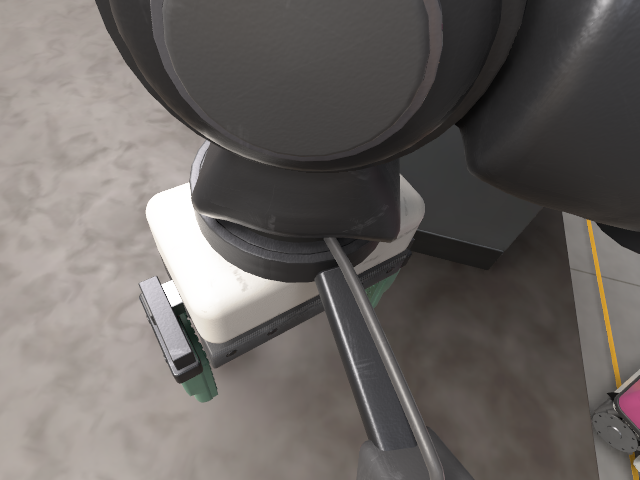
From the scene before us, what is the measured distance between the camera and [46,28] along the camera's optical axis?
520 mm

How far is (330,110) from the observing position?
2.79 inches

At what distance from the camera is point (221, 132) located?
8.0 cm

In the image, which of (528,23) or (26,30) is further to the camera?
(26,30)

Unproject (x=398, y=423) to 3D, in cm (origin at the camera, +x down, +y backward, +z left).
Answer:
(5.0, -11.6, -2.1)

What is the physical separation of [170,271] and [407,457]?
0.317 feet

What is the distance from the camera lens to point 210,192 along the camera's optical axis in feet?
0.368

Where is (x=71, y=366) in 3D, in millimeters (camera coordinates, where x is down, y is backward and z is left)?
(90, -301, 177)

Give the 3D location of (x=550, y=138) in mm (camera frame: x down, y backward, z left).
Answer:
(-17, -73, -40)

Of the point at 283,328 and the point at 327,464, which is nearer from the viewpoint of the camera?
the point at 283,328

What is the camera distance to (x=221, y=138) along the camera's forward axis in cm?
8.6

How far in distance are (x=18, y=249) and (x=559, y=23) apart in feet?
1.322

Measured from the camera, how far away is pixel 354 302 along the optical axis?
0.125 m

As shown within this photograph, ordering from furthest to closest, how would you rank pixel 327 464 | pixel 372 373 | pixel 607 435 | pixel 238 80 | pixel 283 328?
pixel 607 435 > pixel 327 464 > pixel 283 328 > pixel 372 373 > pixel 238 80

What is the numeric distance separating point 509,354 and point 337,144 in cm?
32.5

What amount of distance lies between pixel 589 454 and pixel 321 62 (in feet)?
1.185

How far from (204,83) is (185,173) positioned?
0.364m

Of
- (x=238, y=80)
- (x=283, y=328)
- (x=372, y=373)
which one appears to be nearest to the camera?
(x=238, y=80)

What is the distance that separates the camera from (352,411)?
30.5 cm

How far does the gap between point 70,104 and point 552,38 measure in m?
0.501

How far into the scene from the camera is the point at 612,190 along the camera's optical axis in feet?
0.272

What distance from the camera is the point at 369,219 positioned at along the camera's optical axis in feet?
0.372

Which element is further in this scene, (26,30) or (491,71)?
(26,30)
